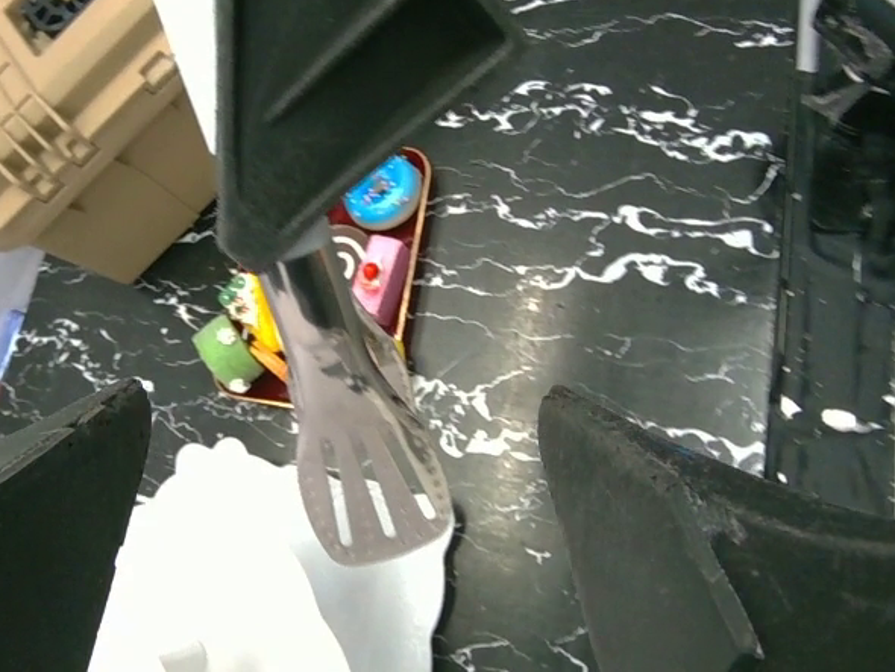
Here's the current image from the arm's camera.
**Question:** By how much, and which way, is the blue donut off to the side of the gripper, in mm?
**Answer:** right 26mm

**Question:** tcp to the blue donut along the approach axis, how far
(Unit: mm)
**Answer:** roughly 348mm

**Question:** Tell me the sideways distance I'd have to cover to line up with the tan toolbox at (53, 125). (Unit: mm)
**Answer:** left 218mm

